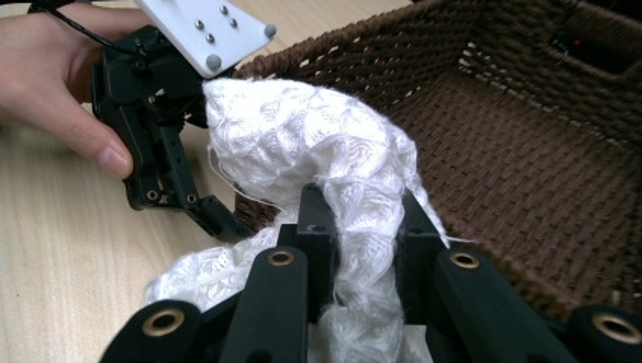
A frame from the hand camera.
[request] Which one is closer to the lens, the spot at pixel column 382, row 46 or the white cloth at column 326, row 159, in this image?
[reply] the white cloth at column 326, row 159
[request] The spot at pixel column 49, row 127: less than 400 millimeters from camera? Return a boolean.
[reply] true
[request] Going by depth from the camera, is the spot at pixel column 509, row 182 the nearer one relative to the spot at pixel column 282, row 256? Return a boolean.
[reply] false
[request] Please report the distance between the lens and the spot at pixel column 365, row 88.
[reply] 272 millimeters
